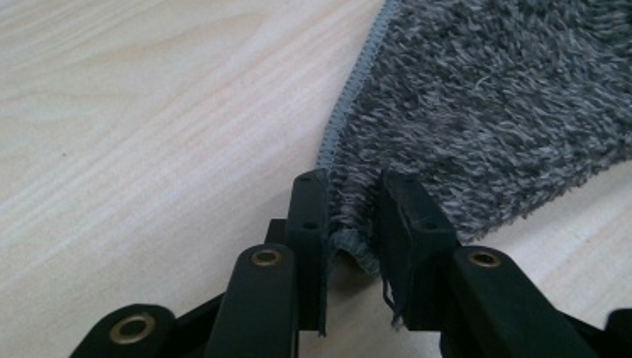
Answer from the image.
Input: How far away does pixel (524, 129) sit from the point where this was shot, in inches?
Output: 4.3
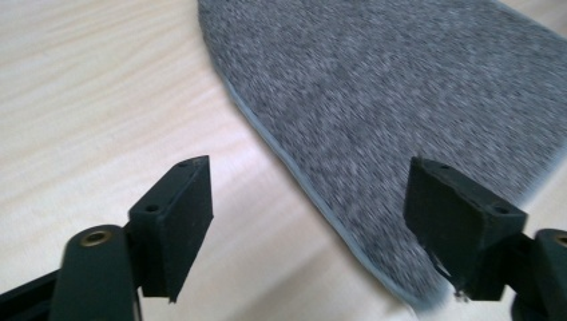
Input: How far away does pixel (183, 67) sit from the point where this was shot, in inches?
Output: 8.7
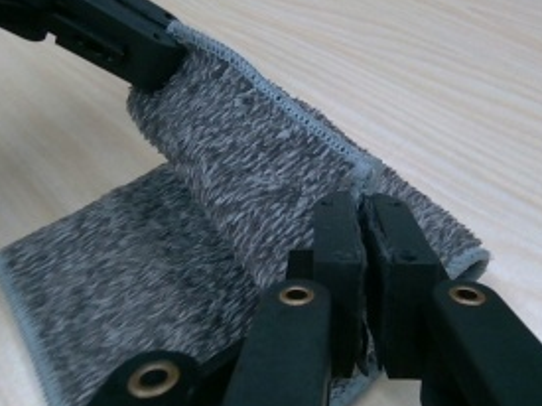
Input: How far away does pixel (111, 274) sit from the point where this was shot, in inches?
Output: 7.7
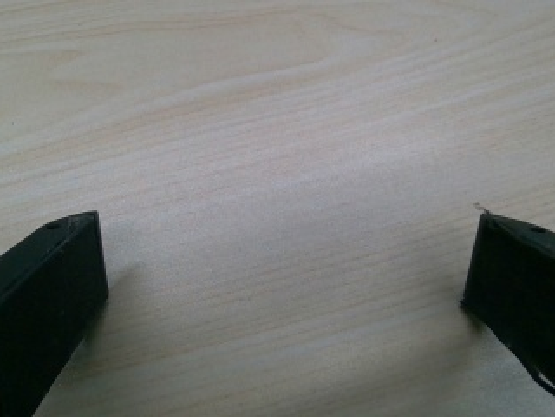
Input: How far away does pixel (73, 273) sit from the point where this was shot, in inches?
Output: 2.9
